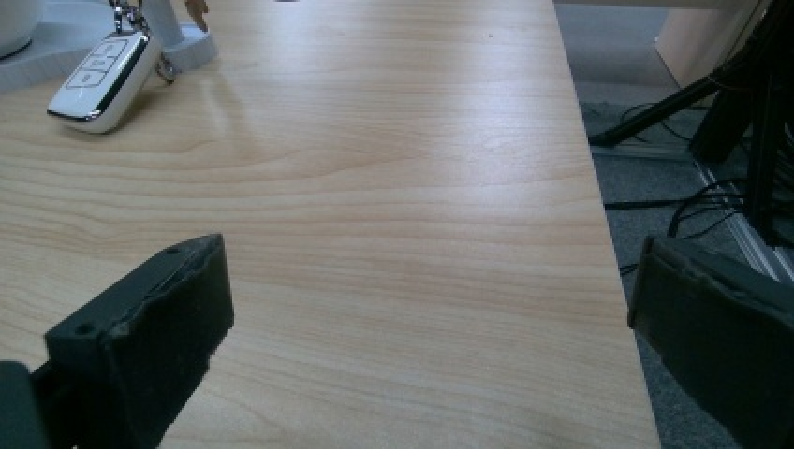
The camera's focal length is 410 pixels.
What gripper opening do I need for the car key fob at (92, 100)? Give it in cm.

3.7

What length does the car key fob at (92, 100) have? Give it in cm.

6.7

